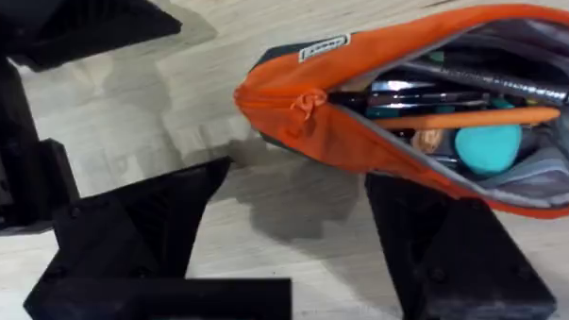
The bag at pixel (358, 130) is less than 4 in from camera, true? No.
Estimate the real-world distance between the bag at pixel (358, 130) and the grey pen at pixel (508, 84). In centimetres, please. 10.1 cm or so.
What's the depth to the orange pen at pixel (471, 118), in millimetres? The orange pen at pixel (471, 118) sits about 218 mm away.
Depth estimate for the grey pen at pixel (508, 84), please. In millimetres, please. I'd say 206 mm.
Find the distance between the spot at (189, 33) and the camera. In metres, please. Somewhere near 0.297 m.
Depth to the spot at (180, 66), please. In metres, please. Its depth is about 0.303 m.
